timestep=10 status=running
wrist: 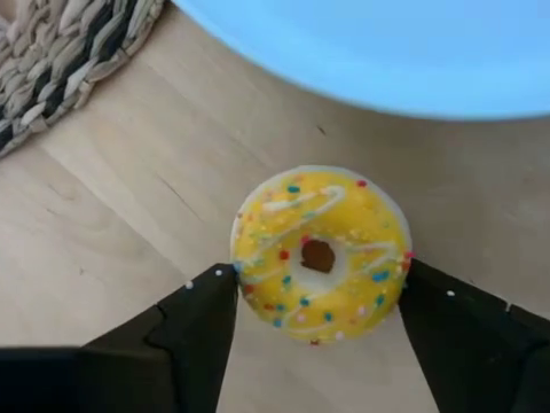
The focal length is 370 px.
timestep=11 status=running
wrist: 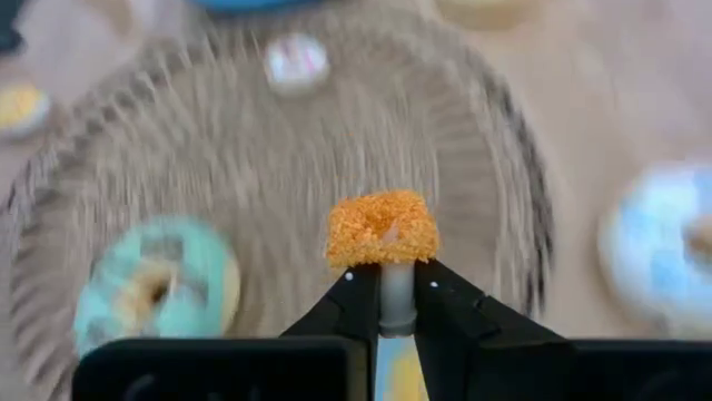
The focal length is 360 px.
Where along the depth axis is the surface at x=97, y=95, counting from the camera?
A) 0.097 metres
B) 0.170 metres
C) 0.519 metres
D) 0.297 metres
D
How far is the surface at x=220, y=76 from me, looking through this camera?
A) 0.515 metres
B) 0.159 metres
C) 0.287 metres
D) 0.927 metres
C
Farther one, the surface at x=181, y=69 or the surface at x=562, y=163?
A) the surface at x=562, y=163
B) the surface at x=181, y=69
B
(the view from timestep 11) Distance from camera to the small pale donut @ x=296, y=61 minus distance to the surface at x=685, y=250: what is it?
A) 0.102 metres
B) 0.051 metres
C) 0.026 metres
A
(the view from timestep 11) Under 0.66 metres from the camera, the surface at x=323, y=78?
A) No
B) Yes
B
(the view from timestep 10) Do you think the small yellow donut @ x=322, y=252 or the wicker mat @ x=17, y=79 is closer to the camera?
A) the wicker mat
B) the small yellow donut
B
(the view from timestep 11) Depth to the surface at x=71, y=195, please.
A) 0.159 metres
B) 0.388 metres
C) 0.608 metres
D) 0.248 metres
D
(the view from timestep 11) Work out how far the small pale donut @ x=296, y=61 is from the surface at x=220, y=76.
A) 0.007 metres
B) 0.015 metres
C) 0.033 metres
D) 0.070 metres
D
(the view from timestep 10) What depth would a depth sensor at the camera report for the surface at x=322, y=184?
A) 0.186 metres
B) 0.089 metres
B
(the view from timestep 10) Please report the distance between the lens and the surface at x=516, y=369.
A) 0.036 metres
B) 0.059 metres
B
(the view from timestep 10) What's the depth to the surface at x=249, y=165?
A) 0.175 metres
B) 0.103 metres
B
